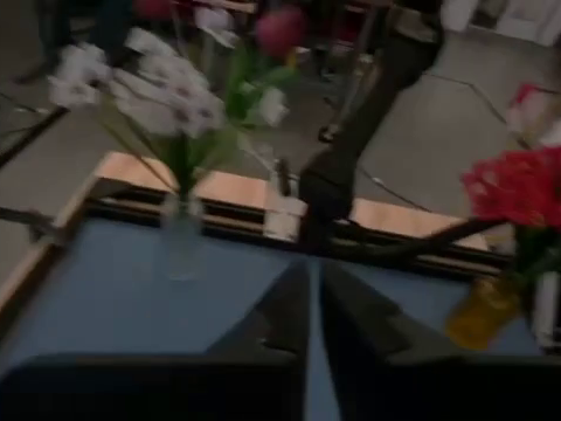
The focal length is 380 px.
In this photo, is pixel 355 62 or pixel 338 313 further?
pixel 355 62

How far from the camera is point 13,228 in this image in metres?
1.63

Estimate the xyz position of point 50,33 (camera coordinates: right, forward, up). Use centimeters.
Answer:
(-173.4, 285.6, 133.6)

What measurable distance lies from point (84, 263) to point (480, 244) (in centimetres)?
68.2

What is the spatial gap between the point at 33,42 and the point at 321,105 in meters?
2.41

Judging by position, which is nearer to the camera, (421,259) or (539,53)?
(421,259)

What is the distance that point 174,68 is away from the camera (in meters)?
0.32

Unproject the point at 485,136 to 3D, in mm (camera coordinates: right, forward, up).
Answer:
(1836, 3354, 663)

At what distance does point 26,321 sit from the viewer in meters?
0.45

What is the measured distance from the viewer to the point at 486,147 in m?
3.16

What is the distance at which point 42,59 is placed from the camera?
2.90m

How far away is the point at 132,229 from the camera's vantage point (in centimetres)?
59.8

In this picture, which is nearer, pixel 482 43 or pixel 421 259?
pixel 421 259

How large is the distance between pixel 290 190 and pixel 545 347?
1.586ft

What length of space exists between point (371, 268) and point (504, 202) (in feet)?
1.08

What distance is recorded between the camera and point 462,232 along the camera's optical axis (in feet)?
1.92

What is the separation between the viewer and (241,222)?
2.090 ft
